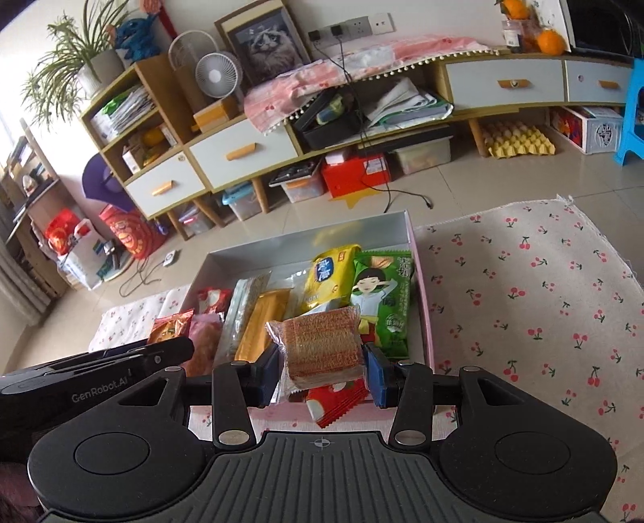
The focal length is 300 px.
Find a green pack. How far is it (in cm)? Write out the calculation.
Location: (383, 273)
Edge pixels: (350, 302), (408, 305)
Span in the image = √((408 − 350)² + (305 − 302)²) = 58 px
Physical span ≈ 4.6 cm
Depth = focal length × physical span ÷ span in the image = 300 × 4.6 ÷ 58 = 23.8 cm
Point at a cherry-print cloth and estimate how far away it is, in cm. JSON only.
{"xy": [533, 298], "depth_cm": 22.1}
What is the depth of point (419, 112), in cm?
80.4
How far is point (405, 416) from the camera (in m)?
0.07
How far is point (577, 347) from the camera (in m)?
0.17
